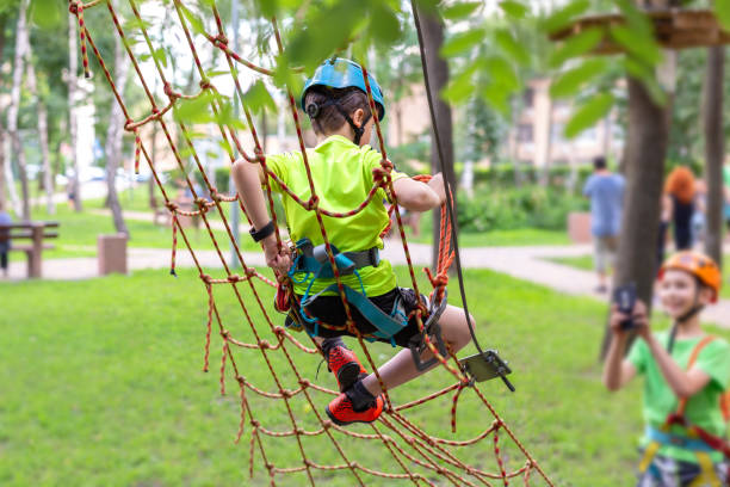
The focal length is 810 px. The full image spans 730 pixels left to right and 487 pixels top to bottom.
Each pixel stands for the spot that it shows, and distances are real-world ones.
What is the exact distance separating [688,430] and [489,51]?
88.0 inches

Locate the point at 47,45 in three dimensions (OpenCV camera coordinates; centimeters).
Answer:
(-591, -367, 1506)

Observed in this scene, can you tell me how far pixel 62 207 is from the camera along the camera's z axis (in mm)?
24453

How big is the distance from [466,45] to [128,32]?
1.33 meters

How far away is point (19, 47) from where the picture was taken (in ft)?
39.6

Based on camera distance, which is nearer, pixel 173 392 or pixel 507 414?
pixel 507 414

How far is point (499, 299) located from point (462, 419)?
2.17 feet

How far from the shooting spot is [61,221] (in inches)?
683

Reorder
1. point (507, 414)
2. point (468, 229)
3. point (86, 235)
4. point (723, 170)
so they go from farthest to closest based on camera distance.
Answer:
point (86, 235) → point (723, 170) → point (468, 229) → point (507, 414)

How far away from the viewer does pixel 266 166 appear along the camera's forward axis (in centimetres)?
159

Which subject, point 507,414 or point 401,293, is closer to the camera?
point 401,293

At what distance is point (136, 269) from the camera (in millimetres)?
7938

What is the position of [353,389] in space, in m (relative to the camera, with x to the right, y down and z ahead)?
(-0.03, 0.33, 1.84)

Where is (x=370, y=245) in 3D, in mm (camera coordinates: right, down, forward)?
(11, 4, 1664)

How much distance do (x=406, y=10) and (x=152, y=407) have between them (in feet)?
12.6

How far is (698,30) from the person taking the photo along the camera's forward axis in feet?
12.1

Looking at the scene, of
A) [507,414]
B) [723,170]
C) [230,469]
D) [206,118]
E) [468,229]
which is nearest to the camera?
[206,118]

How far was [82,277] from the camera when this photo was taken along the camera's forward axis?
8.70 m

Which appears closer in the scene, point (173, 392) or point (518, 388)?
point (518, 388)

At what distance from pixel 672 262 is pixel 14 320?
541cm

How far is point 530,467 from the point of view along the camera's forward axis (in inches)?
80.2

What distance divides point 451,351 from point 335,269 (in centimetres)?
32

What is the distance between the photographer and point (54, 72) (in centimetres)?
1619
